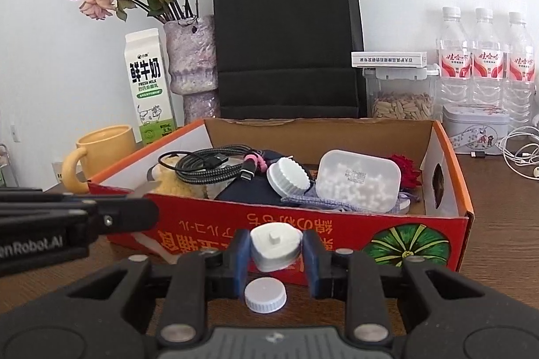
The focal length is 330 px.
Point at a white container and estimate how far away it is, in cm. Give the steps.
Location: (367, 182)
Edges: (318, 173), (399, 189)
Size in the image = √((399 - 318)² + (189 - 173)²) = 83 px
Actual size ≈ 6.3 cm
Depth = focal length · actual size / size in the image = 330 · 6.3 / 83 = 25.0 cm
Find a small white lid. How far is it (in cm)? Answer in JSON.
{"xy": [447, 11], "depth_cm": 45.7}
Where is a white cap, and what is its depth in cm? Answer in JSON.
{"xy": [264, 295], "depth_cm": 21.6}
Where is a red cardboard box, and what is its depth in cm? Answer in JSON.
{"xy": [435, 230], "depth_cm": 17.7}
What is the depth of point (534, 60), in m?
0.41
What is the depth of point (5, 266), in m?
0.07
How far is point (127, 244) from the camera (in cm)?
29.5
